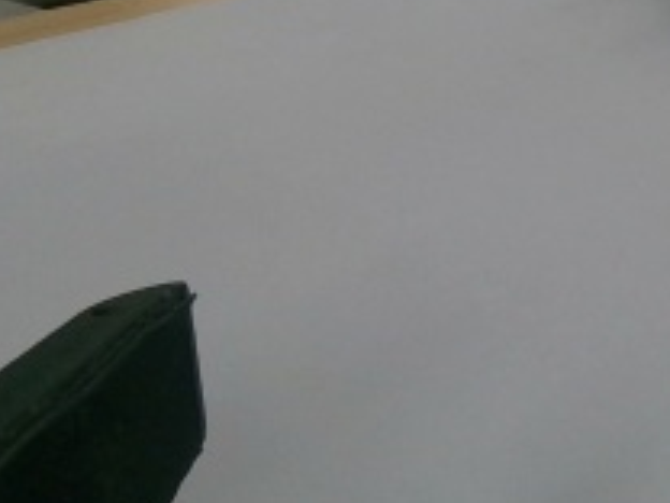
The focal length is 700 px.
What's the difference between how far point (491, 27) is and how far point (552, 108) is from the camera?
Roughly 69 mm
Where along the depth axis is point (43, 459), counting from the camera?
Roughly 66 mm
Please determine whether point (127, 140) is closer to the camera than point (88, 443). Yes or no?
No
How much is the distance from point (43, 459) to point (375, 430)?
Roughly 119 mm
distance point (88, 443) and point (127, 140)
Roughly 242 mm
How much farther from the camera is point (91, 17) than point (375, 430)?
Roughly 273 mm
